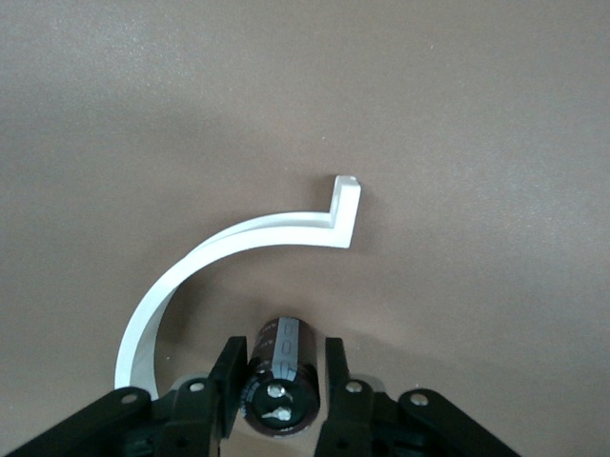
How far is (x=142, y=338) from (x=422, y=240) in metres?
0.129

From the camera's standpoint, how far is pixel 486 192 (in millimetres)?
165

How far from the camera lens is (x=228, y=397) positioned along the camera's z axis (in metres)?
0.127

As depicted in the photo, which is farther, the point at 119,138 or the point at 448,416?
the point at 119,138

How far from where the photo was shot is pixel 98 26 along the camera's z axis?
0.152m

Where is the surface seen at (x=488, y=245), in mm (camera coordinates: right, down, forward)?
(83, 6, 170)

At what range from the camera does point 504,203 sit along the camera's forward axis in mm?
166

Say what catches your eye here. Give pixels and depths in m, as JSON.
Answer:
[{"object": "capacitor", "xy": [282, 372], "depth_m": 0.135}]

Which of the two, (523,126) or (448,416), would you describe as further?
(523,126)

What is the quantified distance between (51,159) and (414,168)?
0.526 ft

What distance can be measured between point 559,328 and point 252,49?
19.2 centimetres

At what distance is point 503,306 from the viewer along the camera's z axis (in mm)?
175

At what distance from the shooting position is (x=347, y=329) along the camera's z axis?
0.177m

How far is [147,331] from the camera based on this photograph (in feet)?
0.516

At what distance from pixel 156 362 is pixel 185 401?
0.263ft

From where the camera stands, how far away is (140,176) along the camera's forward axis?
0.163 meters

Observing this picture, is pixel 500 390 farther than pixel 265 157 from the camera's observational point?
Yes

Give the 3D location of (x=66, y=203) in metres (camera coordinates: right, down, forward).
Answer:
(-0.109, -0.013, 0.166)
